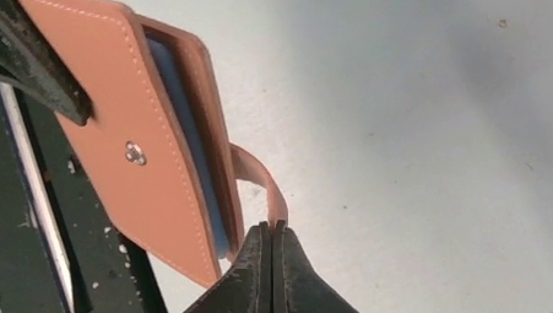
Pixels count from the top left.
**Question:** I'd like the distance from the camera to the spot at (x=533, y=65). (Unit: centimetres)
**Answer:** roughly 26.4 cm

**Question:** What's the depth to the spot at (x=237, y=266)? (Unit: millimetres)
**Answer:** roughly 110 mm

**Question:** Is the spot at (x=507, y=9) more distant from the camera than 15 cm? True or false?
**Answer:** true

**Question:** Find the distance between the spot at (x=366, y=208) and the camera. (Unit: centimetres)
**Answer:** roughly 29.1 cm

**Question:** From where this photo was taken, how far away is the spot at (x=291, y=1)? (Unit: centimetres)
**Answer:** roughly 31.7 cm

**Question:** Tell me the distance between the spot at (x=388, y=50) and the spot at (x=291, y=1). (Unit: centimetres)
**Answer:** roughly 6.7 cm

